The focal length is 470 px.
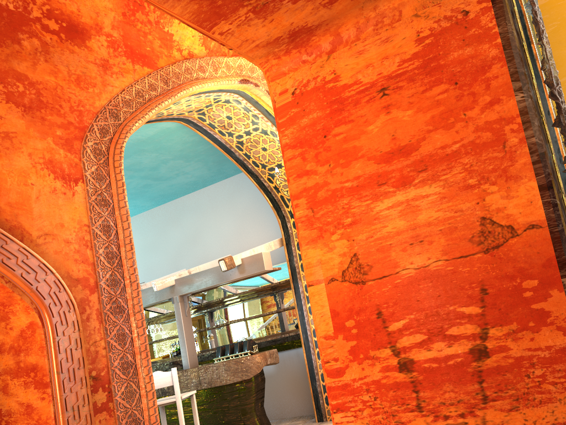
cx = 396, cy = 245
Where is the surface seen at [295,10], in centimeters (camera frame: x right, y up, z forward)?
(-42, 94, 188)

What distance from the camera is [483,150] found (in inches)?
71.6

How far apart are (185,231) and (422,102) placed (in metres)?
8.33

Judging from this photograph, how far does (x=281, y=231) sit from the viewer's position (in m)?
7.50

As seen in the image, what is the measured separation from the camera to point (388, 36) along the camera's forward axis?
199 centimetres

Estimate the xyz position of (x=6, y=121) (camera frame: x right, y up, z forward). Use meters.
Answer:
(-2.59, 0.82, 3.11)

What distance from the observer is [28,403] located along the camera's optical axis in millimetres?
3040

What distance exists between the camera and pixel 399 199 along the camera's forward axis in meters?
1.95

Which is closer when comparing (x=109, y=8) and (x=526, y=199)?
(x=526, y=199)

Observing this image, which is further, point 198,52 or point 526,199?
point 198,52

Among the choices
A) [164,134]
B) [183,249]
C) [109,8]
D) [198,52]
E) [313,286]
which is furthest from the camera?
[183,249]

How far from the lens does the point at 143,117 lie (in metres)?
4.03

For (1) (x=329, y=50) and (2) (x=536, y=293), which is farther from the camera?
(1) (x=329, y=50)

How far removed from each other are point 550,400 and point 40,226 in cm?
336

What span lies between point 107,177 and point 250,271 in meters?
3.06

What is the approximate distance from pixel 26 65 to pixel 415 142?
3155mm

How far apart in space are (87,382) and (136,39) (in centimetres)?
301

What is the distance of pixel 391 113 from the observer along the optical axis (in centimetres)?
198

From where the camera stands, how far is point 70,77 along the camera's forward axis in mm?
3600

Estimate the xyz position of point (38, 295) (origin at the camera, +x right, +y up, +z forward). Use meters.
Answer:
(-2.28, -0.31, 3.00)

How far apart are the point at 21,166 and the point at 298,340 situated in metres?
5.34

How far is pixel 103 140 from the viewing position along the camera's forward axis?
12.2 ft

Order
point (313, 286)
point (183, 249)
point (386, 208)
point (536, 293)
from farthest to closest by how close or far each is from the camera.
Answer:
point (183, 249), point (313, 286), point (386, 208), point (536, 293)
